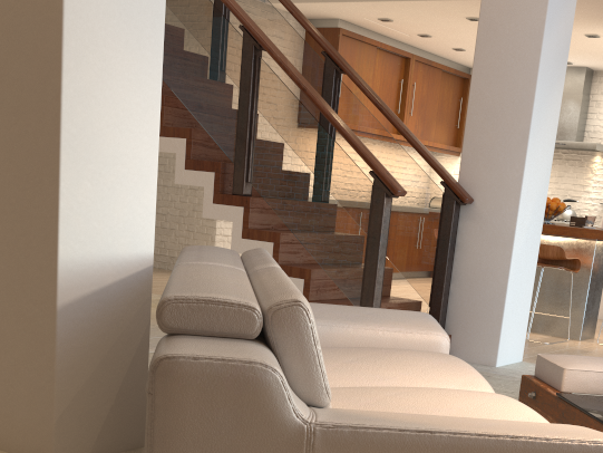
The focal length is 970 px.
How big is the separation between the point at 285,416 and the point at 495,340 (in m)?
4.53

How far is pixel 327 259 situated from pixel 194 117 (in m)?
1.55

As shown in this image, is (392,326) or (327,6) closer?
(392,326)

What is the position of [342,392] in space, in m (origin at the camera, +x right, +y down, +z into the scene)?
(0.12, 0.49, 2.93)

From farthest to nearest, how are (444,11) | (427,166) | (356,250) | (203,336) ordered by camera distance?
(427,166) → (444,11) → (356,250) → (203,336)

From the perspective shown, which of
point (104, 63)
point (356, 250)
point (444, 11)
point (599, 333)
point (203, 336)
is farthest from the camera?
point (444, 11)

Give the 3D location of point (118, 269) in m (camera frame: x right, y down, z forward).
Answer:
(-0.63, 0.15, 3.45)

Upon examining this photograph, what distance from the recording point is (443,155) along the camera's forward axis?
14.3 metres

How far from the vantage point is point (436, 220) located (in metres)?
6.54

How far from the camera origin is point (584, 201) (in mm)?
13083

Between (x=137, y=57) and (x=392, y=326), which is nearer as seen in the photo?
(x=137, y=57)

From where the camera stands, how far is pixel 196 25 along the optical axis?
258 inches

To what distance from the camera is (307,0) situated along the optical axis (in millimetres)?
10672

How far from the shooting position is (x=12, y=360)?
3.35 metres

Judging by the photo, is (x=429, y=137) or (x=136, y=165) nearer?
(x=136, y=165)

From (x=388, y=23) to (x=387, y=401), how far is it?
29.5 ft

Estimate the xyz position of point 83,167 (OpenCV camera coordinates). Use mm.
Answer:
(-703, -177, 3288)

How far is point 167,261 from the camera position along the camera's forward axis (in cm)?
1097

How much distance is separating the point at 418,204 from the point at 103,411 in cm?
361

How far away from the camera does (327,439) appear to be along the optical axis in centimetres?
201

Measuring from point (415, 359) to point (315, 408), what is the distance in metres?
1.34

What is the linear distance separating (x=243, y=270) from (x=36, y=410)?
872mm

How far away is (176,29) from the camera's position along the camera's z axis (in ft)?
21.8
